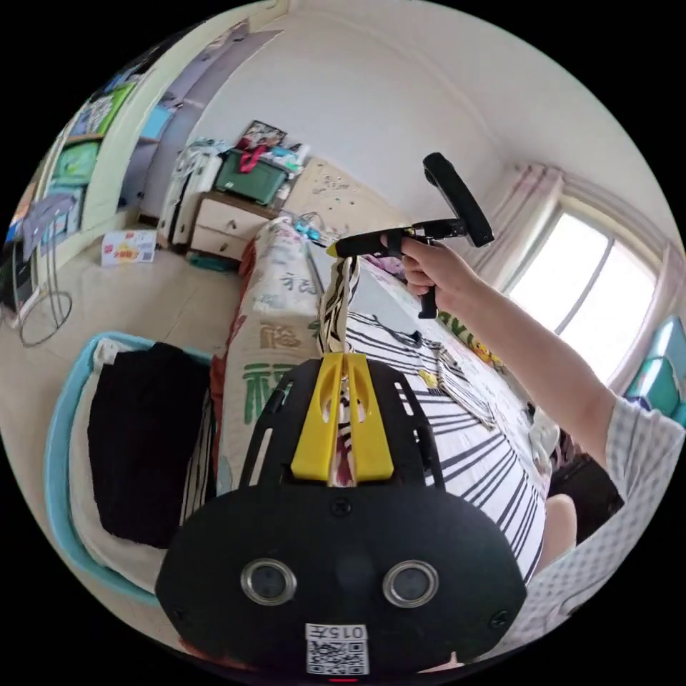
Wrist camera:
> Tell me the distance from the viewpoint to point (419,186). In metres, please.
approximately 1.76 metres
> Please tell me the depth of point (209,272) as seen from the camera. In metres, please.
approximately 1.29 metres
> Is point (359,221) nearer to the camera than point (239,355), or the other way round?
point (239,355)
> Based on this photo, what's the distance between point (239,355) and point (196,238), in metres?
approximately 1.49 metres
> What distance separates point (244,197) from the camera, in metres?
approximately 1.27 metres
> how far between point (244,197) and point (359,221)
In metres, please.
approximately 1.21 metres
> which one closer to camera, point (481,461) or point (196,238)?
point (481,461)
